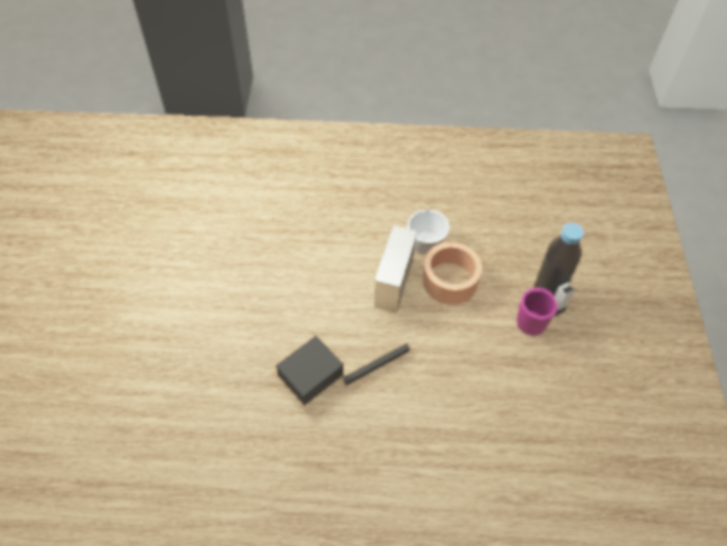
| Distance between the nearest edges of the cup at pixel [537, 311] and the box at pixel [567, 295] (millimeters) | 14 mm |
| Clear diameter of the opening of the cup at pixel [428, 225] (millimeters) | 66 mm |
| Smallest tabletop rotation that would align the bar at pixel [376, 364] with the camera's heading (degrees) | 58 deg |
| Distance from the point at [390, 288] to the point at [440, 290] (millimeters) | 92 mm |
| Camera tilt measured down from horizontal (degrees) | 56 deg |
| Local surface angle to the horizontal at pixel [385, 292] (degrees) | 89 deg |
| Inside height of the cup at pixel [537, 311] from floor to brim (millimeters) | 60 mm |
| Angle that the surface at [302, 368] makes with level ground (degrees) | 0 deg |
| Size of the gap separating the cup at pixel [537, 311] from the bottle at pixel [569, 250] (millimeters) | 20 mm |
